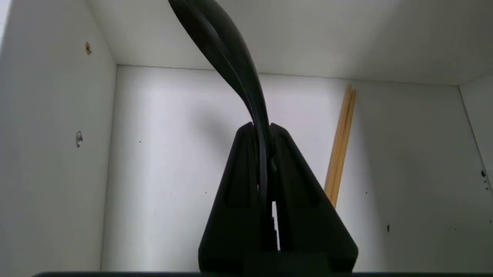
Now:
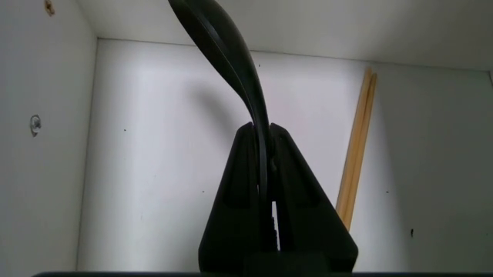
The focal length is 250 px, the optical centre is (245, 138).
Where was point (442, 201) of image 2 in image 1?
[414, 202]
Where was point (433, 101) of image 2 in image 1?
[406, 114]
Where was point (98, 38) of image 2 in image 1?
[117, 65]
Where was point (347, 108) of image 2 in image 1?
[330, 120]
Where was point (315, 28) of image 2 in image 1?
[300, 53]
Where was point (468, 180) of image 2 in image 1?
[437, 183]
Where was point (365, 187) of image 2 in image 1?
[346, 189]
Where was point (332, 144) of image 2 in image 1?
[317, 152]
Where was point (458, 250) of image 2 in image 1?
[428, 244]
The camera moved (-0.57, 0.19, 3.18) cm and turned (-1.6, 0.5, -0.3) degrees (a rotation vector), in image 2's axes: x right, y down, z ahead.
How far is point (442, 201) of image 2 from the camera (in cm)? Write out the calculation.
Same point in image 1: (414, 202)
Lens distortion: small
With the camera's turn undone = (414, 202) rotated by (1.6, -0.5, 0.3) degrees = (409, 195)
Parallax in x = 409 - 442 = -33 px
Pixels from centre = 409 - 245 = 164 px
Depth = (focal length * move right - pixels from centre * move ahead) / parallax = (250 * (-0.57) - 164 * 3.18) / (-33) = (-142.5 - 521.52) / (-33) = -664.02 / (-33) = 20.1 cm
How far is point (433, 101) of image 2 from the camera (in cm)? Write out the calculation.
Same point in image 1: (406, 114)
Lens distortion: small
With the camera's turn undone = (406, 114) rotated by (1.6, -0.5, 0.3) degrees = (404, 108)
Parallax in x = 404 - 433 = -29 px
Pixels from centre = 404 - 245 = 159 px
Depth = (focal length * move right - pixels from centre * move ahead) / parallax = (250 * (-0.57) - 159 * 3.18) / (-29) = (-142.5 - 505.62) / (-29) = -648.12 / (-29) = 22.3 cm
